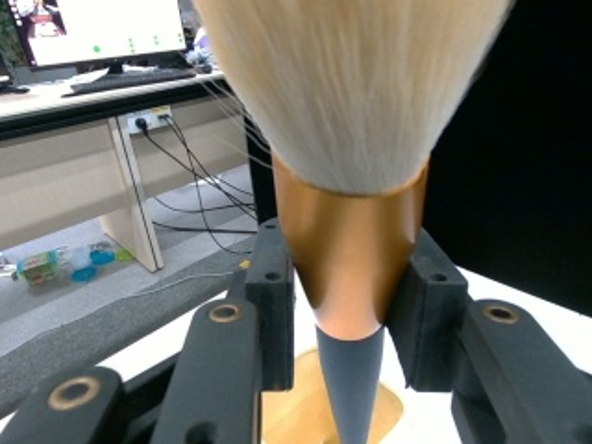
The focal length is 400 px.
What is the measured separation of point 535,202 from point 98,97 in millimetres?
987

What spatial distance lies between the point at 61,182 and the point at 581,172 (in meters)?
1.469

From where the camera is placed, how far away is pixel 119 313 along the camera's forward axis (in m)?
1.506

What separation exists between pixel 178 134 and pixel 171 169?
0.149 m

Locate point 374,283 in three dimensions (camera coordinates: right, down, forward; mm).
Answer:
(16, 13, 82)

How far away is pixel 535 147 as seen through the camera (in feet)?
2.533

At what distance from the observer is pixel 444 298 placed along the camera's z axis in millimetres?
76

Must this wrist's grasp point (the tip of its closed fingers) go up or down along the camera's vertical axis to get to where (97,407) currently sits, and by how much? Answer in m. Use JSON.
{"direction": "down", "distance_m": 0.017}

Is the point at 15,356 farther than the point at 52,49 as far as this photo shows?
No

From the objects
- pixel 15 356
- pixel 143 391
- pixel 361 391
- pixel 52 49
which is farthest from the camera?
pixel 52 49

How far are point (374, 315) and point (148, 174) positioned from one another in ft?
5.212

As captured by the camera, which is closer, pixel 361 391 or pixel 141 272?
pixel 361 391

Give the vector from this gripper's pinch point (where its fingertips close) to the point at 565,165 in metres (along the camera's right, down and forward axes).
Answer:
(0.499, -0.115, 0.632)

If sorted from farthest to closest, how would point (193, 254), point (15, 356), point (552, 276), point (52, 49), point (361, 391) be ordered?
point (193, 254) > point (52, 49) > point (15, 356) > point (552, 276) > point (361, 391)

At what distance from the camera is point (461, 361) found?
7.4 cm

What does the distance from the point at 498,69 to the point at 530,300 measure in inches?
21.20

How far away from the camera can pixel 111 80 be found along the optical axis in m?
1.470

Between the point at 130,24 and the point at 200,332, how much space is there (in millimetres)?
1859

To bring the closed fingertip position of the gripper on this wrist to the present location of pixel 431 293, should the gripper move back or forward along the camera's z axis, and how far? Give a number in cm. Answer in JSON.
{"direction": "back", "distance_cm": 3.8}

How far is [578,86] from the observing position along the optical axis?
68.7 cm

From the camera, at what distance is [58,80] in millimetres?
1620

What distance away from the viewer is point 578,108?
0.698 m

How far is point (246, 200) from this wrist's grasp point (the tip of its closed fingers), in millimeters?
1730

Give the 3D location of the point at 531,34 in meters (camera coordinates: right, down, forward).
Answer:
(0.430, -0.342, 0.716)

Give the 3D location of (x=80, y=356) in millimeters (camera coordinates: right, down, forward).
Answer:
(-705, 440, 1324)

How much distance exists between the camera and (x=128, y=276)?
170.8 centimetres

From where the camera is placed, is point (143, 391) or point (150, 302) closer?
point (143, 391)
